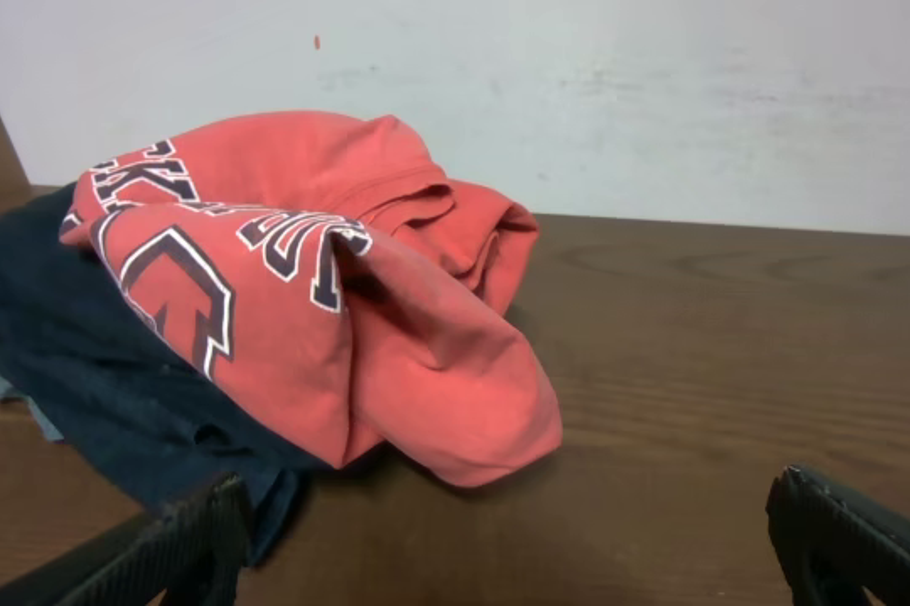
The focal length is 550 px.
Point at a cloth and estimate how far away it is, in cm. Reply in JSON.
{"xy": [300, 253], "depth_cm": 19.3}
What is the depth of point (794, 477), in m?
0.089
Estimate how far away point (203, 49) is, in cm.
54.0
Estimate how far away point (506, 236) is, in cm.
31.4
